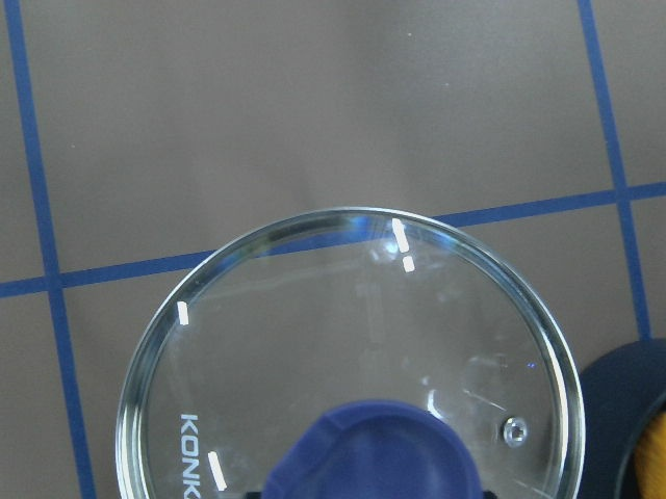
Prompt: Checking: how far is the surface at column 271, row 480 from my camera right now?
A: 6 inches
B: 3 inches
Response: A

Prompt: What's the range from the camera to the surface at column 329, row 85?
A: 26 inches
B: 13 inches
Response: B

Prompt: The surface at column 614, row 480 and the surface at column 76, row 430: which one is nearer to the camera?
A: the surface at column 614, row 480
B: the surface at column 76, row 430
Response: A

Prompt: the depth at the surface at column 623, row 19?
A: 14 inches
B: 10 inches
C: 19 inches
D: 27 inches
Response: A

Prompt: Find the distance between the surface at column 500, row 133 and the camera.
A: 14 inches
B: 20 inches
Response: A

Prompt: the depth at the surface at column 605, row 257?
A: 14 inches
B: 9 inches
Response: A

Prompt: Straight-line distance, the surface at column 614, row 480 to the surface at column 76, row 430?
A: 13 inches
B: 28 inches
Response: A

